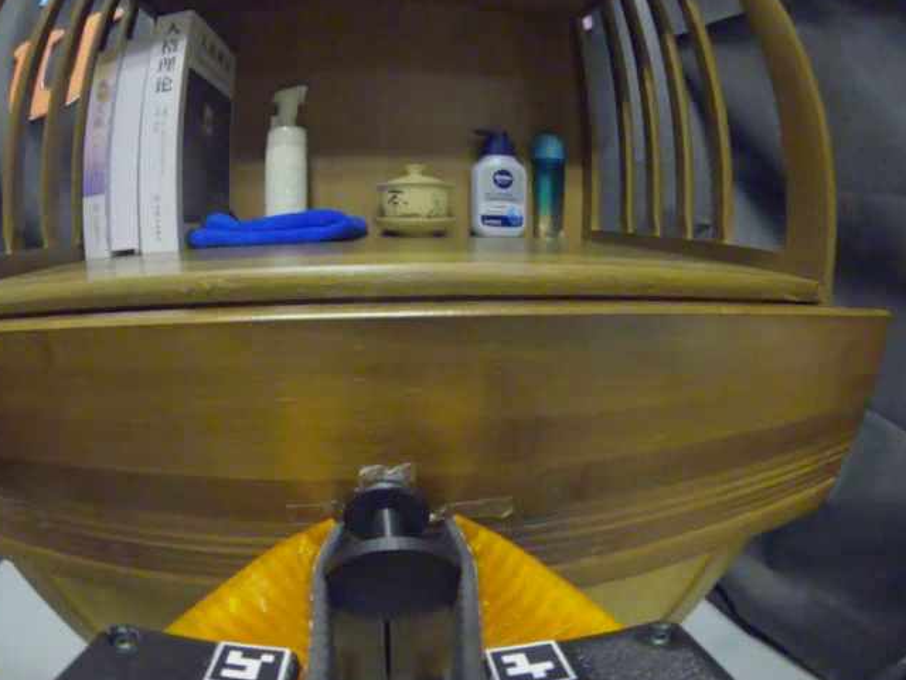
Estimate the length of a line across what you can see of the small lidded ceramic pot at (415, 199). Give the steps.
Actual span: about 7.1 cm
Opposite edges: (378, 200), (452, 200)
Span in the image = 452 - 378 = 74 px
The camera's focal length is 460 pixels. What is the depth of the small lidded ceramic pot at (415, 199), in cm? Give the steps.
Depth = focal length * actual span / span in the image = 460 * 7.1 / 74 = 44.1 cm
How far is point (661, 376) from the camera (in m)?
0.14
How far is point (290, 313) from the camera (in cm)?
12.7
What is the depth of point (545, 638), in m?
0.07
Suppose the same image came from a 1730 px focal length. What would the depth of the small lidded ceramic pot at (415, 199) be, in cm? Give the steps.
Depth = focal length * actual span / span in the image = 1730 * 7.1 / 74 = 166.0 cm
